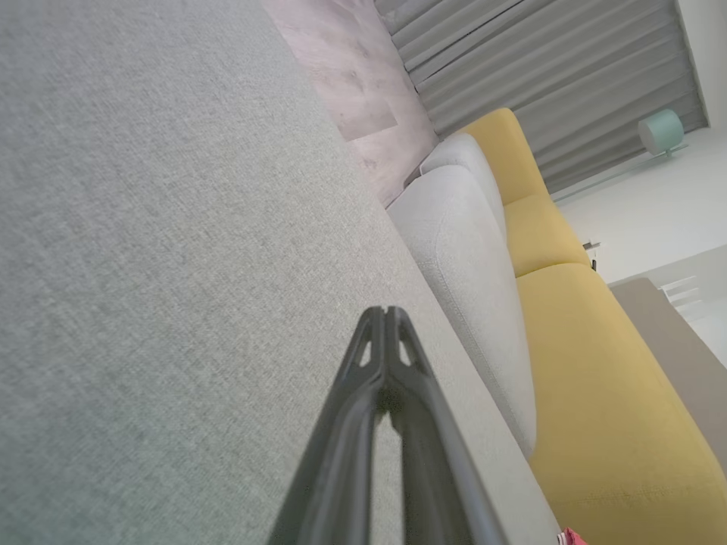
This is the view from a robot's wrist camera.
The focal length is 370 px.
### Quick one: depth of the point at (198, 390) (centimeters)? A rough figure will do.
Depth: 14 cm.

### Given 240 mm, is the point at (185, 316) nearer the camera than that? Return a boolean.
True

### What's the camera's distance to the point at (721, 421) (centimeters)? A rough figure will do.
About 94 cm from the camera.

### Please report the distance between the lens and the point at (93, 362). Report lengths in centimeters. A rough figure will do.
Somewhere near 12 cm.

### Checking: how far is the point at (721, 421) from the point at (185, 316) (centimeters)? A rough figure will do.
Roughly 140 cm.

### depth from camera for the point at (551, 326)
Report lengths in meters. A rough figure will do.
Roughly 1.22 m from the viewpoint.

